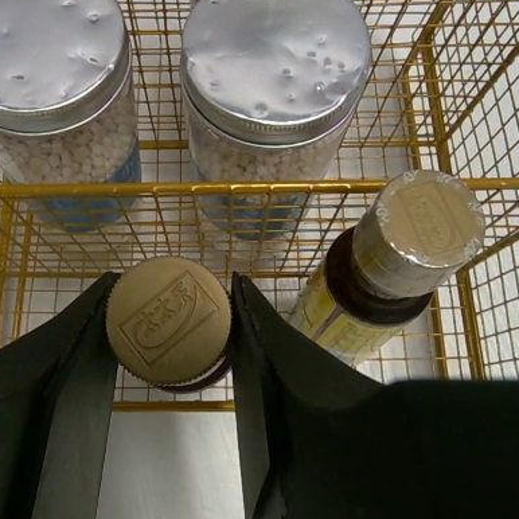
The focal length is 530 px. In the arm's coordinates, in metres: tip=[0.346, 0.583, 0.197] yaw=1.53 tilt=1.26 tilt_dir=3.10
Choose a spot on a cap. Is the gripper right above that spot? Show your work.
Cap: at (167, 308)
Spot straight below the gripper: (177, 286)
Error right in the image: about 0.000 m
Error up in the image: about -0.014 m
Image right, in the arm's axes = (cos(yaw), sin(yaw)) = (cos(1.53), sin(1.53)) = (0.041, 0.999)
Image up, in the arm's axes = (-sin(yaw), cos(yaw)) = (-0.999, 0.041)
Move = error right * image right + error up * image up = 0.000 * (0.041, 0.999) + (-0.014) * (-0.999, 0.041) = (0.014, -0.001) m
New position = tip + move = (0.346, 0.583) + (0.014, -0.001) = (0.360, 0.582) m
Length of the move = sqrt(0.014^2 + (-0.001)^2) = 0.014 m
Lined up (within 0.02 m)? 0.014 < 0.02, so yes
